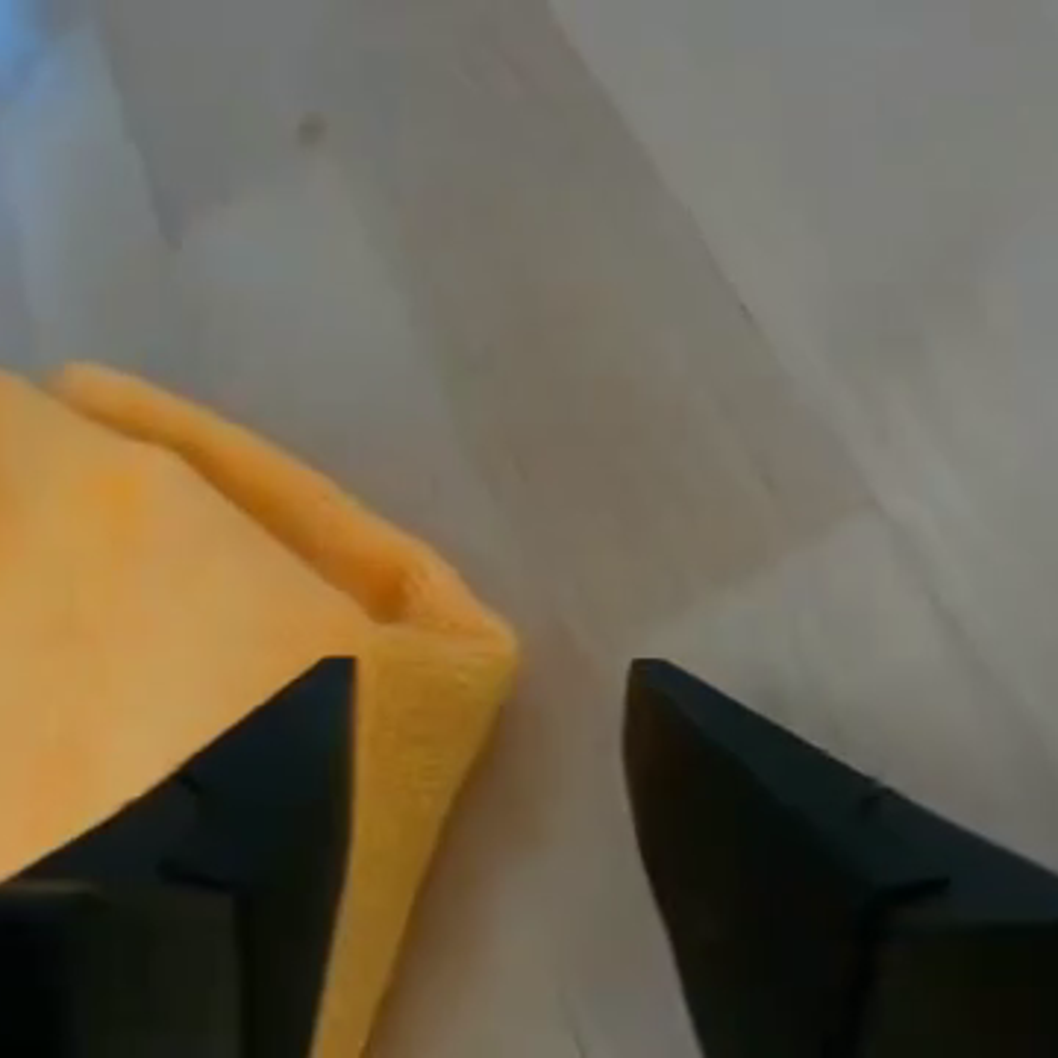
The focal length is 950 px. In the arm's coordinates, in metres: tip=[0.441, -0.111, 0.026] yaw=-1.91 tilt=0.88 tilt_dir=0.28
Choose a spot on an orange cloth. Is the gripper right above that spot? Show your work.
Orange cloth: pixel (142, 568)
Where the gripper would land: (609, 730)
Error right in the picture ≈ -0.093 m
Error up in the picture ≈ 0.037 m
Picture right, in the arm's axes = (cos(yaw), sin(yaw)) = (cos(-1.91), sin(-1.91)) = (-0.333, -0.943)
Picture up, in the arm's axes = (-sin(yaw), cos(yaw)) = (0.943, -0.333)
Move = error right × picture right + error up × picture up = -0.093 × (-0.333, -0.943) + 0.037 × (0.943, -0.333) = (0.066, 0.075) m
Target = tip + move = (0.441, -0.111) + (0.066, 0.075) = (0.507, -0.036) m
Length of the move = √(0.066² + 0.075²) = 0.100 m
Lined up (within 0.02 m)? 0.100 ≥ 0.02, so no
